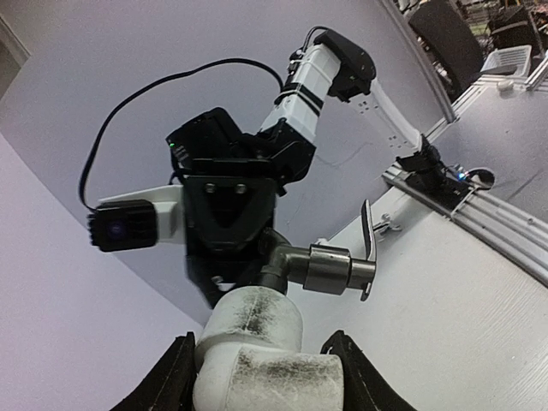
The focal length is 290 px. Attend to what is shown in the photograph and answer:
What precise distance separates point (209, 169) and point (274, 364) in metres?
0.185

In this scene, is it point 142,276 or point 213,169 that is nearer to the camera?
point 213,169

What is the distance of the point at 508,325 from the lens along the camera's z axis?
0.314 meters

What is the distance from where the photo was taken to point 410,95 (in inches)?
29.31

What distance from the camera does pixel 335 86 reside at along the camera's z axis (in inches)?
18.91

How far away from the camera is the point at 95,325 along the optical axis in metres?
0.544

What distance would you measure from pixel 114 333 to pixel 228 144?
1.853ft

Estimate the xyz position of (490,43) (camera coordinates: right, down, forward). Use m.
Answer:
(2.111, -1.485, 1.909)

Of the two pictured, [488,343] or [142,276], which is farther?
[142,276]

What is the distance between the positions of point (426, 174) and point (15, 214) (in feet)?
3.244

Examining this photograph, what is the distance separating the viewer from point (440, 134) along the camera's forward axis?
775mm

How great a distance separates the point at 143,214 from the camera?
216 mm

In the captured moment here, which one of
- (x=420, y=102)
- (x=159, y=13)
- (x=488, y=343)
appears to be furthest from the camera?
(x=420, y=102)

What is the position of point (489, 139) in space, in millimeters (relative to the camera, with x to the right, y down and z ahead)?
(586, -161, 601)

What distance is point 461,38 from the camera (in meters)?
1.152

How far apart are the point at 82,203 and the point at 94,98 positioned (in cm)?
29.4

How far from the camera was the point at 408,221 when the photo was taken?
65.3 cm
